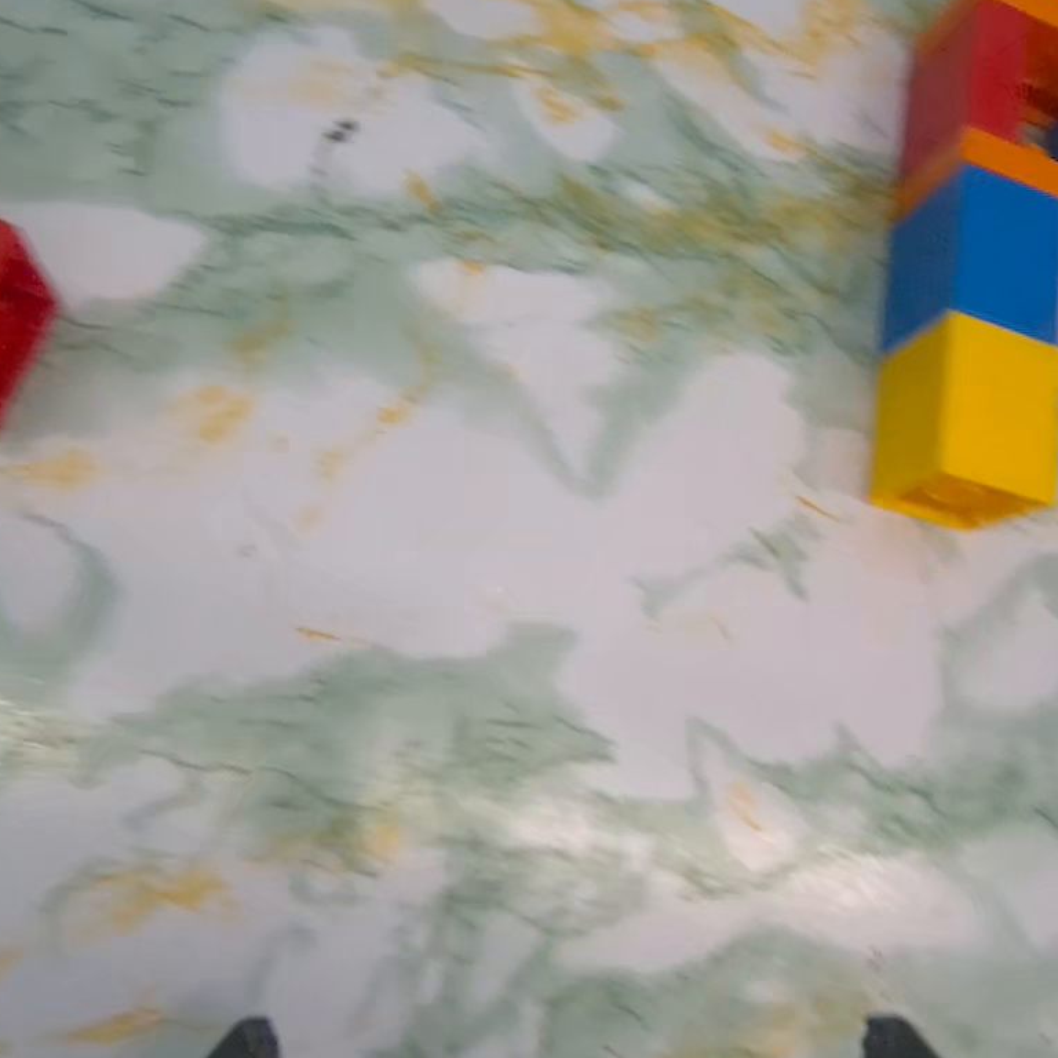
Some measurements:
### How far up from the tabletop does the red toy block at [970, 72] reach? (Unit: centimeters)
Its top is 3 centimeters up.

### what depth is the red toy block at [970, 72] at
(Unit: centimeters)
24 centimeters, roughly.

